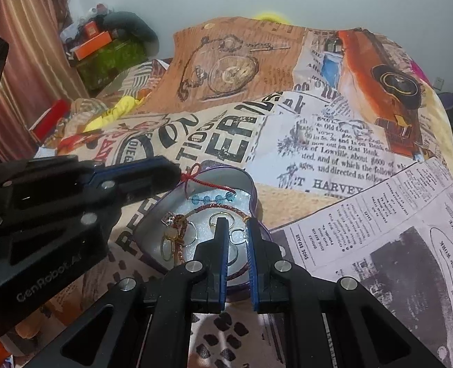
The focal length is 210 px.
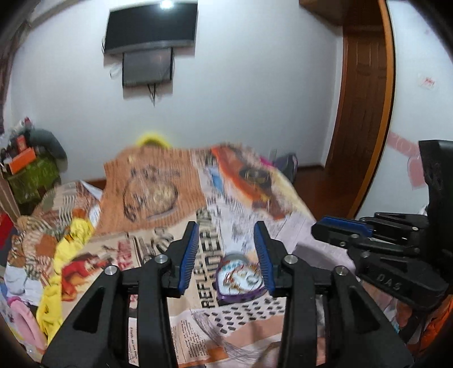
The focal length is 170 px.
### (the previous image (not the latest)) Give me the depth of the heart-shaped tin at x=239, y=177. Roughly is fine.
167 millimetres

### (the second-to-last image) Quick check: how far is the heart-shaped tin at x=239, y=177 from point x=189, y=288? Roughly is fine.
108 millimetres

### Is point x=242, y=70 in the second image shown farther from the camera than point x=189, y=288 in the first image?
yes

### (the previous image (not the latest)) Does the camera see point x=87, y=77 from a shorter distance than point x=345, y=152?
no

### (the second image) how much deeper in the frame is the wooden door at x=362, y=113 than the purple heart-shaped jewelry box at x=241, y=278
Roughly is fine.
1080 millimetres

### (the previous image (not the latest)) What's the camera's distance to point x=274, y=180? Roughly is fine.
193 millimetres

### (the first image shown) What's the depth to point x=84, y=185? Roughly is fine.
104 millimetres

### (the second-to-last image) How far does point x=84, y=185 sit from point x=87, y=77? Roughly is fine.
1764 millimetres

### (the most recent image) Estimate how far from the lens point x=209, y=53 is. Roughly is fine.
1124 millimetres

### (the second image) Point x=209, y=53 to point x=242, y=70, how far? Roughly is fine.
320 millimetres

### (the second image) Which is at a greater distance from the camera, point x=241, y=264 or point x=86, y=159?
point x=86, y=159

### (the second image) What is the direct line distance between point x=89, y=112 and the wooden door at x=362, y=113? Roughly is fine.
2626 millimetres

